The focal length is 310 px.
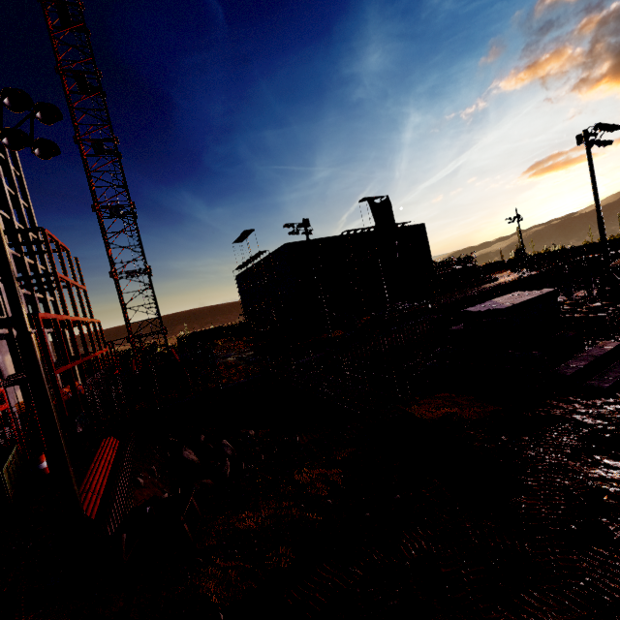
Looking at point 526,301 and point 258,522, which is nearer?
point 258,522

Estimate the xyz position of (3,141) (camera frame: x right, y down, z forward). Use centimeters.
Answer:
(-720, -395, 728)

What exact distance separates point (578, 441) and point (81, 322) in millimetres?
41818

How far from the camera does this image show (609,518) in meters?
5.72

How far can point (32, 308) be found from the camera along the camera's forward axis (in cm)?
3256

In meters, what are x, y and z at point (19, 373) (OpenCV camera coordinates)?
(-22.36, 4.89, 23.89)

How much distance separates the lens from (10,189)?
34406 millimetres

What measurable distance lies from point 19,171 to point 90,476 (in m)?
46.3

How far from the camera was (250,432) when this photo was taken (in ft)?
66.9

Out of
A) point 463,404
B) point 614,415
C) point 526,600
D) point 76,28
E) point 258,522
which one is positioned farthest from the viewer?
point 76,28

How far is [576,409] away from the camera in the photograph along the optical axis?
30.8ft

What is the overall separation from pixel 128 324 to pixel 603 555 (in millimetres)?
28445

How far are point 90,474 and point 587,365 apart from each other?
17638 mm

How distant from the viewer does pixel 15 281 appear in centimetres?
725

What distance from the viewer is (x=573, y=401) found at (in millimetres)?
9836

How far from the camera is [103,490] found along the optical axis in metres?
10.4

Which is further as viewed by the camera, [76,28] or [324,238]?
[324,238]

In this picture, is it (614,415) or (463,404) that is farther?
(463,404)

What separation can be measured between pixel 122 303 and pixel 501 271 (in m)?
71.1

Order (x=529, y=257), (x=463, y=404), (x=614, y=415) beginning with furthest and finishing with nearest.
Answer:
(x=529, y=257) > (x=463, y=404) > (x=614, y=415)

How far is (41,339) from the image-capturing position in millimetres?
20500

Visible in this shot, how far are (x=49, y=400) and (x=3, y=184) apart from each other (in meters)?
38.5

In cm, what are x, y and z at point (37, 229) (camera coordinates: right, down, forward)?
(-2374, -704, 2698)
